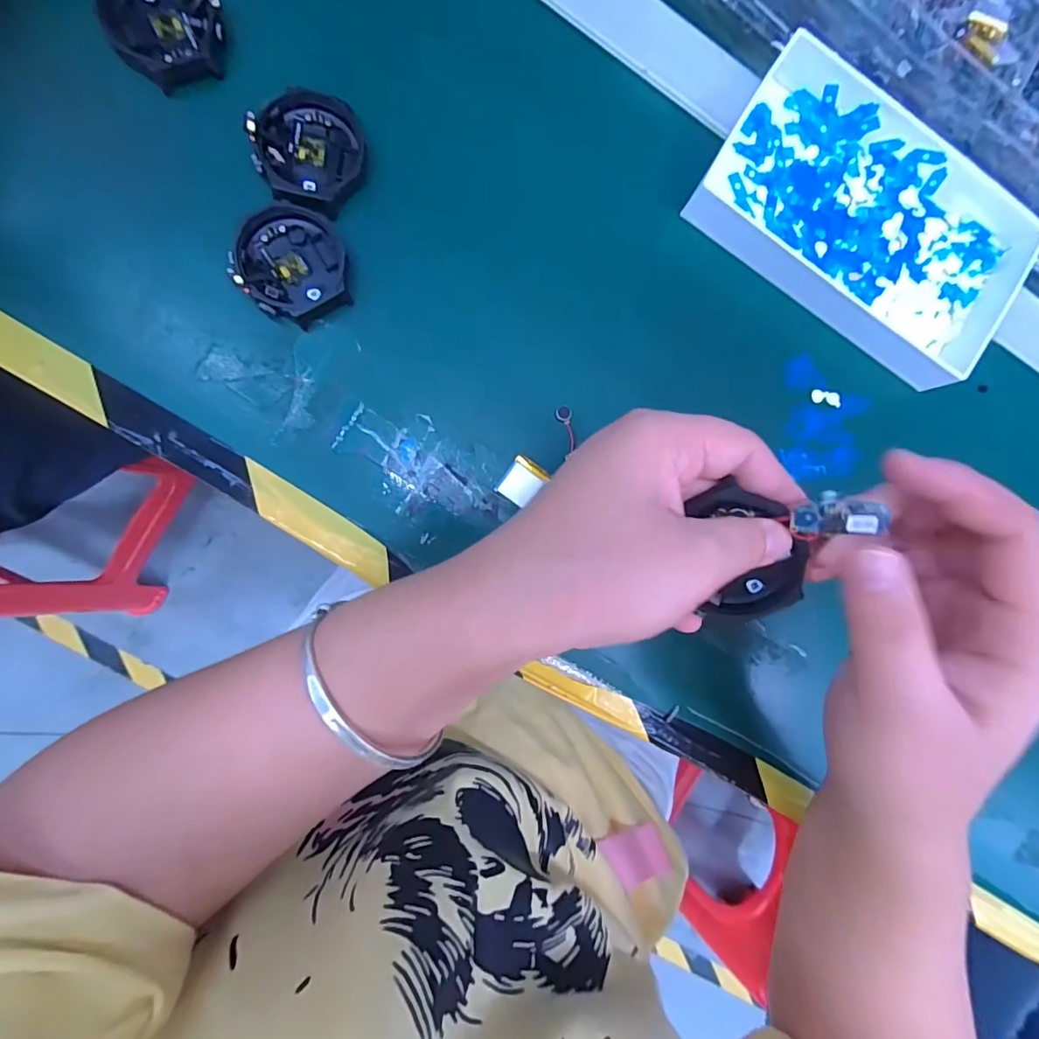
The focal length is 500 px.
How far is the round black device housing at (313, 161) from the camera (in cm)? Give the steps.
Endpoints: (305, 89), (306, 208)
Actual size: about 5.6 cm
Size in pixels = sqrt((306 - 305)^2 + (208 - 89)^2) = 119 px
Distance = focal length * actual size / size in pixels = 500 * 5.6 / 119 = 23.5 cm
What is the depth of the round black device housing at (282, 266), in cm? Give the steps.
Endpoints: (290, 204), (290, 322)
Actual size: about 5.5 cm
Size in pixels = 322 - 204 = 118 px
Distance = focal length * actual size / size in pixels = 500 * 5.5 / 118 = 23.3 cm
